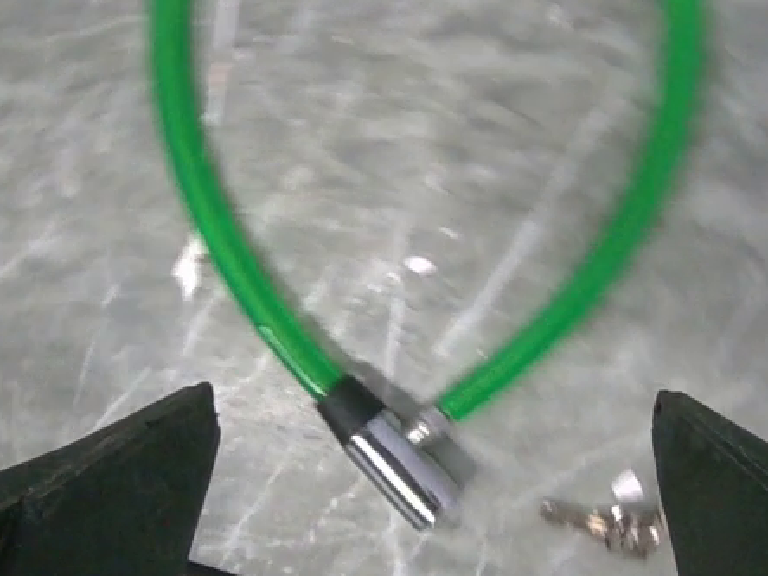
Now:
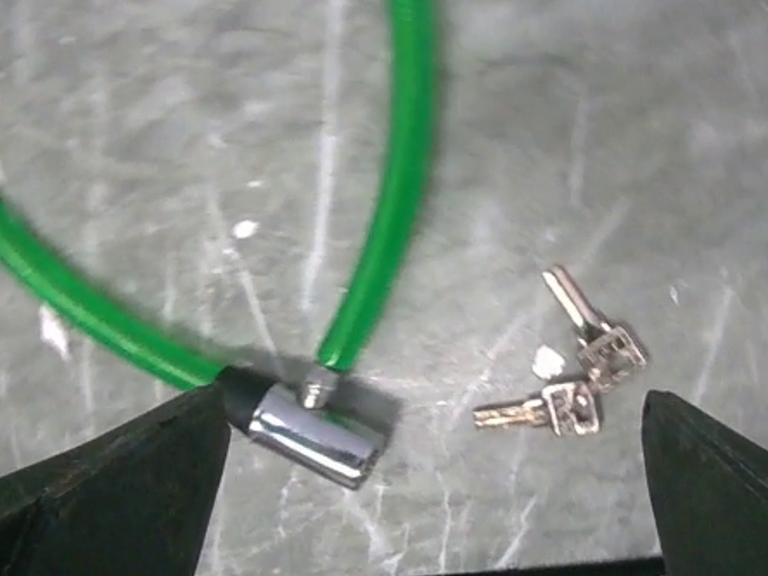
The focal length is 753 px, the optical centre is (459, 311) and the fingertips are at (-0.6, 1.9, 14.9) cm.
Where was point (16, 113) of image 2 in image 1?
[261, 75]
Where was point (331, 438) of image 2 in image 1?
[424, 477]
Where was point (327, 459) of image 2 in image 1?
[412, 495]
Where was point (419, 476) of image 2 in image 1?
[466, 536]
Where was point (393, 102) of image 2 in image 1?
[606, 223]
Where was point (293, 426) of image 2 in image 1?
[396, 453]
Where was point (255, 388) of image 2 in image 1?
[367, 405]
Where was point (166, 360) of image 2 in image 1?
[295, 346]
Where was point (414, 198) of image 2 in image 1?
[585, 305]
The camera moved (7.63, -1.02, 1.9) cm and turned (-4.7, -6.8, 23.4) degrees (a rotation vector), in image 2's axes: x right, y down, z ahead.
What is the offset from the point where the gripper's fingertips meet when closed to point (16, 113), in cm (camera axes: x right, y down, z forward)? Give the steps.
Same point in image 1: (261, 75)
Lens distortion: small
Without the rotation = (261, 75) rotated by (4.7, 6.8, -23.4) degrees = (260, 96)
Parallax in x = 260 - 16 = 244 px
Pixels from centre = 260 - 459 = -199 px
Depth = (focal length · move right - pixels from centre · move ahead) / parallax = (753 · 7.63 - (-199) · 1.9) / 244 = (5745.39 - (-378.1)) / 244 = 6123.49 / 244 = 25.1 cm
Right of the camera ≈ -15.0 cm
Down from the camera ≈ -6.7 cm
Offset = (right, down, depth) - fingertips = (-15.0, -6.7, 25.1) - (-0.6, 1.9, 14.9) = (-14.4, -8.6, 10.2) cm
Between the fingers? no
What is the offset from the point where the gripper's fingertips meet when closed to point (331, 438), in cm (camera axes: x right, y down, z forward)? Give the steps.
Same point in image 1: (424, 477)
Lens distortion: small
Without the rotation = (424, 477) rotated by (4.7, 6.8, -23.4) degrees = (567, 398)
Parallax in x = 567 - 331 = 236 px
Pixels from centre = 567 - 459 = 108 px
Depth = (focal length · move right - pixels from centre · move ahead) / parallax = (753 · 7.63 - 108 · 1.9) / 236 = (5745.39 - 205.2) / 236 = 5540.19 / 236 = 23.5 cm
Right of the camera = (x - centre x) · depth / focal length = (331 - 459) · 23.5 / 753 = -4.0 cm
Down from the camera = (y - centre y) · depth / focal length = (438 - 311) · 23.5 / 753 = 4.0 cm
Offset = (right, down, depth) - fingertips = (-4.0, 4.0, 23.5) - (-0.6, 1.9, 14.9) = (-3.4, 2.1, 8.6) cm
Between the fingers? no
